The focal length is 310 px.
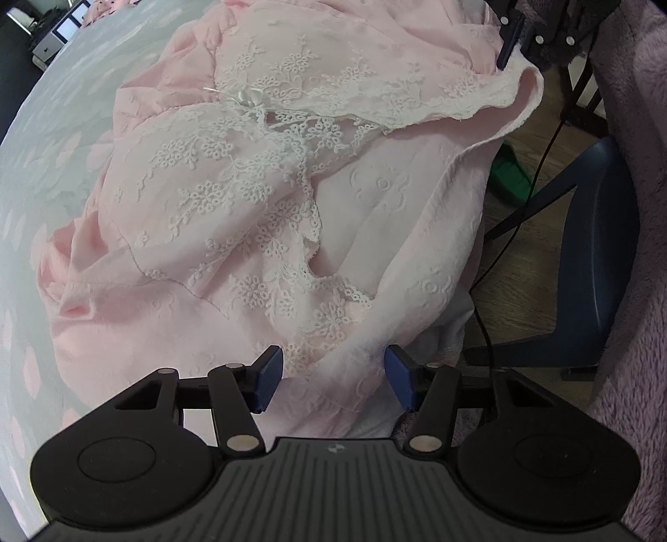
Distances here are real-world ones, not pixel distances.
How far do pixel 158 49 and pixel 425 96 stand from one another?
0.466 meters

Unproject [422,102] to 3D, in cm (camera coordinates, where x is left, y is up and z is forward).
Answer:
(-7.3, 14.8, 22.7)

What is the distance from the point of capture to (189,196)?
201 mm

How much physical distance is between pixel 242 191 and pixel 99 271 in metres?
0.127

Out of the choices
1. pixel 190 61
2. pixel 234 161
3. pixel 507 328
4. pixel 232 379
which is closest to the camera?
pixel 232 379

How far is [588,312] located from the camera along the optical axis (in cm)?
20.6

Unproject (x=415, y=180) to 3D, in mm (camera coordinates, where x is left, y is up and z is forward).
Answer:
(-58, 71, 217)

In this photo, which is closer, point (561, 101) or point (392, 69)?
point (392, 69)

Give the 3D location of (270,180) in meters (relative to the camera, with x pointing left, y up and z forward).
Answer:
(0.046, 0.067, 0.207)

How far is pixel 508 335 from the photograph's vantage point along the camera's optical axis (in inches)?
24.63

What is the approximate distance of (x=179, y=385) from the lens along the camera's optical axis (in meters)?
0.086

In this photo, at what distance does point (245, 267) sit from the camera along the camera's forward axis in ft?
0.685

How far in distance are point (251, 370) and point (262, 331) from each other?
0.098 m

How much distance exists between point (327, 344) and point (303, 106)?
191mm

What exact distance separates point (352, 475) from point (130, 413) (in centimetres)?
5.7

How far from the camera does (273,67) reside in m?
0.237

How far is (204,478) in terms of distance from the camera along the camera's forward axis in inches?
1.84

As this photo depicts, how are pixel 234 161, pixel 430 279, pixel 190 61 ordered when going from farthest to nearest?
1. pixel 190 61
2. pixel 234 161
3. pixel 430 279

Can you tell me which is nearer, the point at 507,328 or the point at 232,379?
the point at 232,379

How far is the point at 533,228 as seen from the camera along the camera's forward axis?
665mm

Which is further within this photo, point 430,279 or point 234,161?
point 234,161

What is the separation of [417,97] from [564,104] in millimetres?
878

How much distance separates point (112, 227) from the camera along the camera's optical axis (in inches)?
8.12
